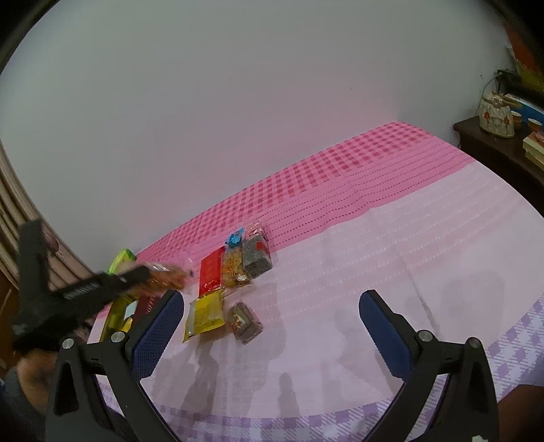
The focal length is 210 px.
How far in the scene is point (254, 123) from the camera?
1.552 ft

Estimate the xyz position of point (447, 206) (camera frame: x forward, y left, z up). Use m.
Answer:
(0.207, -0.238, 0.032)

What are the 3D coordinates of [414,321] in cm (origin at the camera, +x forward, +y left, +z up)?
(15.1, -13.6, -8.6)

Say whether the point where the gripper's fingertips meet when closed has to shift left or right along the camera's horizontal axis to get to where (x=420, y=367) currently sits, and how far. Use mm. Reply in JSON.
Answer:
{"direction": "right", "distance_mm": 49}

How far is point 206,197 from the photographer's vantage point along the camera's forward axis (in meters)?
0.599

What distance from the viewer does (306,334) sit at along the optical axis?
20.5 cm

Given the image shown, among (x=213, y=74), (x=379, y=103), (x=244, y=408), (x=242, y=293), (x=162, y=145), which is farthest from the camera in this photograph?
(x=162, y=145)

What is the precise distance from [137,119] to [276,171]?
1.423 feet

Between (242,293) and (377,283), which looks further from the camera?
(242,293)

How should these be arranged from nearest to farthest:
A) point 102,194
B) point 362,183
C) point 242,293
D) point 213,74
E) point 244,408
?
point 244,408 < point 242,293 < point 362,183 < point 213,74 < point 102,194

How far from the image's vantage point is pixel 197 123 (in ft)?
1.522

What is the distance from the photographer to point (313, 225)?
0.327m

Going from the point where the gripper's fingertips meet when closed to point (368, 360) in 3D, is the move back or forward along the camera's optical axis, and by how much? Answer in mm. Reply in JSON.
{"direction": "forward", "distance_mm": 22}

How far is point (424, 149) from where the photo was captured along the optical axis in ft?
1.007

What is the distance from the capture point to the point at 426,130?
44.4cm

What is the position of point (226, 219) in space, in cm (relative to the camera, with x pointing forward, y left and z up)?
(50.1, 10.8, 2.8)

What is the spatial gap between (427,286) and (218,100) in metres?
0.546

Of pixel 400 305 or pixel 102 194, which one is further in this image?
pixel 102 194

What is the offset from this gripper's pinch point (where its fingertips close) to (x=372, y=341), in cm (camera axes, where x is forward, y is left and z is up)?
(3.3, -9.5, -6.9)

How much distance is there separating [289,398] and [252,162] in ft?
1.707

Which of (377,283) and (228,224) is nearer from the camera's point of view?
(377,283)

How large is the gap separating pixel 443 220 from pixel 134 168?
2.440 ft

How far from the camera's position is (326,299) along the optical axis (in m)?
0.225

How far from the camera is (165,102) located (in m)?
0.419

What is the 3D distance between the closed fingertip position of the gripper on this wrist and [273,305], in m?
0.140

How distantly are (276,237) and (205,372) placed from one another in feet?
0.789

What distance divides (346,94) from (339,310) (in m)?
0.490
